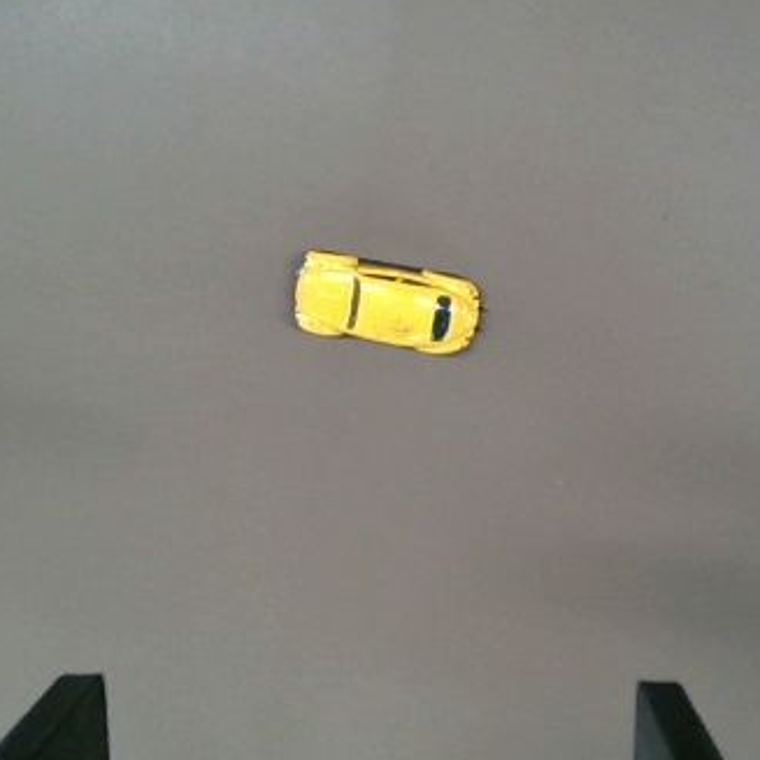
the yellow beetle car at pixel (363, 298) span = 104 mm.
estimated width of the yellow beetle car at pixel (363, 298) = 42 mm.
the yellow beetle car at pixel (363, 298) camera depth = 499 mm.
